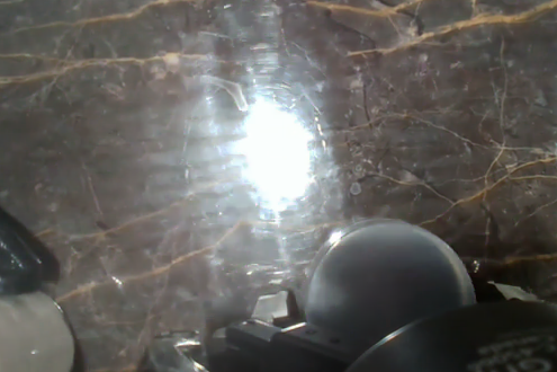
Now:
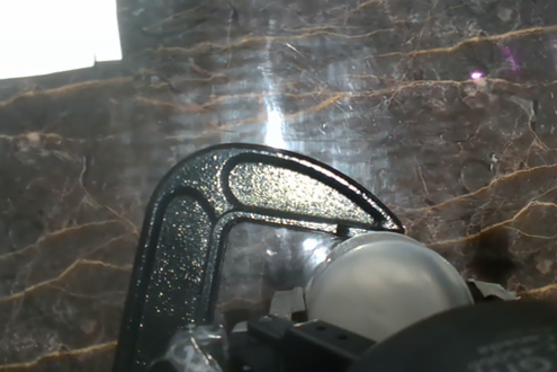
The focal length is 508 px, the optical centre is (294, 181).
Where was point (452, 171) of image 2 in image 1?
[134, 182]
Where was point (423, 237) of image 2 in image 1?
[94, 273]
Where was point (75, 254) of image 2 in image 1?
out of view
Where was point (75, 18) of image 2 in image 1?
out of view
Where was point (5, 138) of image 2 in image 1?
out of view
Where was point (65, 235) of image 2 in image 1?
out of view
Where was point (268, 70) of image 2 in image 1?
out of view
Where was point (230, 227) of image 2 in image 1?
out of view
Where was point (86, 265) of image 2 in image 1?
out of view
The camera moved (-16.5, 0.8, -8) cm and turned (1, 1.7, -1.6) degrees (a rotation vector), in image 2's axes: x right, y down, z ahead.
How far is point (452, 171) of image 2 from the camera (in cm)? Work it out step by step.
In image 1: (134, 182)
Lens distortion: small
With the camera's turn undone = (134, 182) rotated by (-1, -1.7, 1.6) degrees = (117, 186)
Parallax in x = 117 - 452 = -335 px
Pixels from centre = 117 - 294 = -177 px
Depth = (focal length × move right - pixels from centre × move ahead) / parallax = (508 × (-16.5) - (-177) × (-8)) / (-335) = (-8382 - 1416) / (-335) = -9798 / (-335) = 29.2 cm
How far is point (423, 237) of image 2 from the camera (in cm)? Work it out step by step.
In image 1: (94, 273)
Lens distortion: small
With the camera's turn undone = (94, 273) rotated by (-1, -1.7, 1.6) degrees = (73, 277)
Parallax in x = 73 - 423 = -350 px
Pixels from centre = 73 - 294 = -221 px
Depth = (focal length × move right - pixels from centre × move ahead) / parallax = (508 × (-16.5) - (-221) × (-8)) / (-350) = (-8382 - 1768) / (-350) = -10150 / (-350) = 29.0 cm
